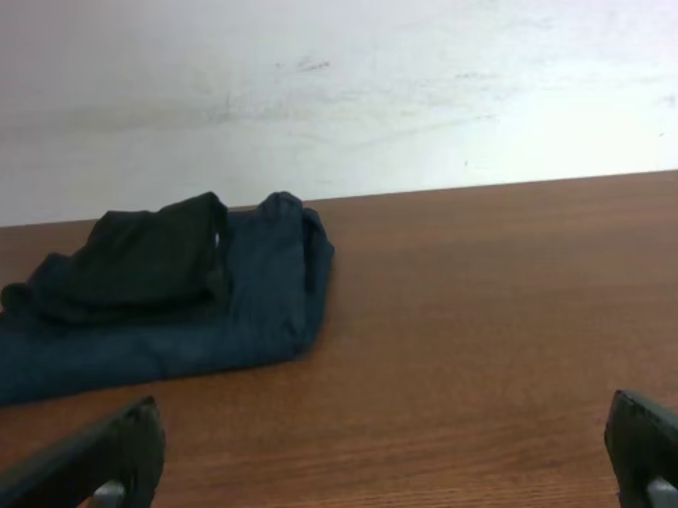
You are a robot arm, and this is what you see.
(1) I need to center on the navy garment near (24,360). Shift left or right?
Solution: left
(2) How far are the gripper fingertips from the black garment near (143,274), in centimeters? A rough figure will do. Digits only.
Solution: 34
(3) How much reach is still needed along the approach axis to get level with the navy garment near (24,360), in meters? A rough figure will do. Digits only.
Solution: 0.18
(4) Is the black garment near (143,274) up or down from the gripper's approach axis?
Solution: down
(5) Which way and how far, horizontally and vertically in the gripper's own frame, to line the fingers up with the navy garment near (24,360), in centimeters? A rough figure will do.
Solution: left 26, then down 14
